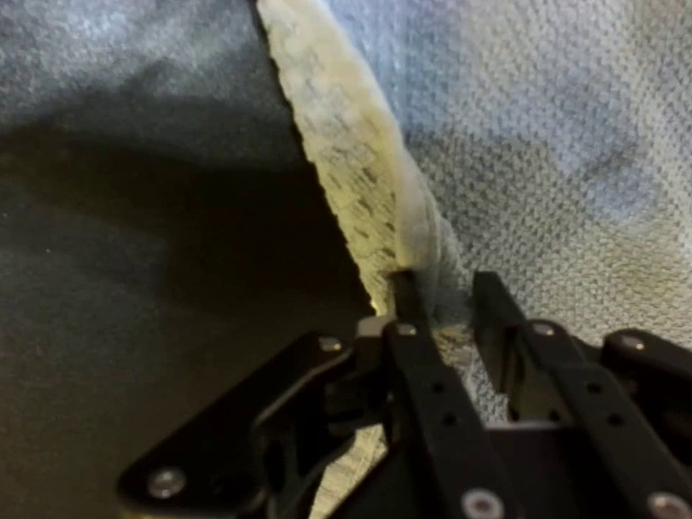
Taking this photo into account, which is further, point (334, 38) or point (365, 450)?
point (365, 450)

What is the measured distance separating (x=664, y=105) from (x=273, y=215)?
0.15m

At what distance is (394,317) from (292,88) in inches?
2.83

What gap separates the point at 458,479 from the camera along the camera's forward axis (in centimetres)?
7.2

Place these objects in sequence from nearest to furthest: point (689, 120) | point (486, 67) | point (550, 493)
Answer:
point (550, 493), point (486, 67), point (689, 120)

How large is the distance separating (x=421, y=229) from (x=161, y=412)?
9.9 centimetres

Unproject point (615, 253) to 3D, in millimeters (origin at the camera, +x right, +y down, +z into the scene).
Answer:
(102, -2, 200)

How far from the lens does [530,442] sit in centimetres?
9.2

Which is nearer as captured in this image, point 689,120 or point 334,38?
point 334,38

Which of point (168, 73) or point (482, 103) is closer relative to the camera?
point (168, 73)

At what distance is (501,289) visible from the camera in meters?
0.15

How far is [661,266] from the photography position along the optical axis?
0.677 ft

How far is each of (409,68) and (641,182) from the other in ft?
0.33

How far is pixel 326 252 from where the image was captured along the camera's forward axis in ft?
0.56

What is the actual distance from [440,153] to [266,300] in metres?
0.07

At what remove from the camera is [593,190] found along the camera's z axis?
191mm

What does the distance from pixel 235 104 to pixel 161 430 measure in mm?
103

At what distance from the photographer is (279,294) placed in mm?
169

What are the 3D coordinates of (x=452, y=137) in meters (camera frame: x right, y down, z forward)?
(0.035, -0.040, 0.171)

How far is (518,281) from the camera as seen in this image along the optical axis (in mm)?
190

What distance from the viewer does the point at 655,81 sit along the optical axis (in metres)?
0.19

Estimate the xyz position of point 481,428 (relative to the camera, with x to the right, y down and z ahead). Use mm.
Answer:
(22, 28, 87)

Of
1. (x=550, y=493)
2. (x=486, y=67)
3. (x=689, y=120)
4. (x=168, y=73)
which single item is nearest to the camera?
(x=550, y=493)
